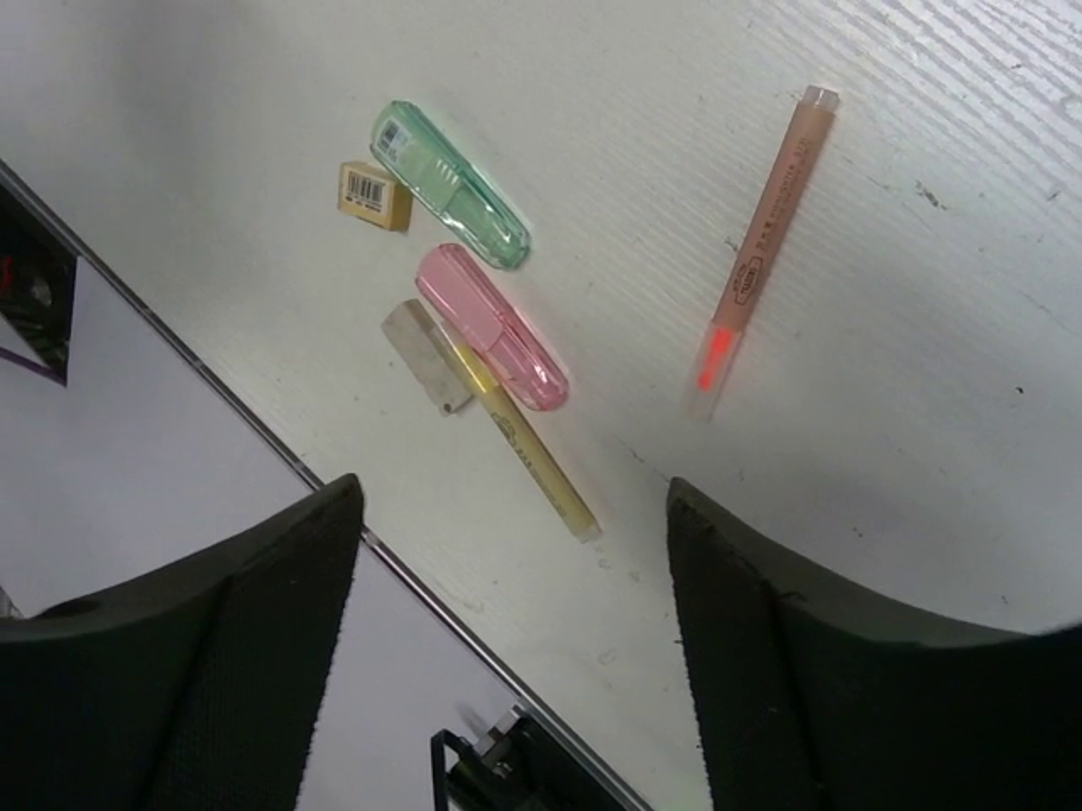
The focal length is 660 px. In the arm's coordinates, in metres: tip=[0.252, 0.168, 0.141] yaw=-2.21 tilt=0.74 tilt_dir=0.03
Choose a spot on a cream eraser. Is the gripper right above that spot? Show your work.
Cream eraser: pixel (369, 193)
Spot straight below the gripper: (689, 364)
Error right in the picture ≈ -0.145 m
Error up in the picture ≈ 0.062 m
Picture right, in the arm's axes = (cos(yaw), sin(yaw)) = (cos(-2.21), sin(-2.21)) = (-0.597, -0.803)
Picture up, in the arm's axes = (-sin(yaw), cos(yaw)) = (0.803, -0.597)
Move = error right * picture right + error up * picture up = -0.145 * (-0.597, -0.803) + 0.062 * (0.803, -0.597) = (0.136, 0.079) m
Goal = tip + move = (0.252, 0.168) + (0.136, 0.079) = (0.388, 0.247) m
Distance to move = sqrt(0.136^2 + 0.079^2) = 0.157 m
Lined up (within 0.02 m)? 0.157 >= 0.02, so no
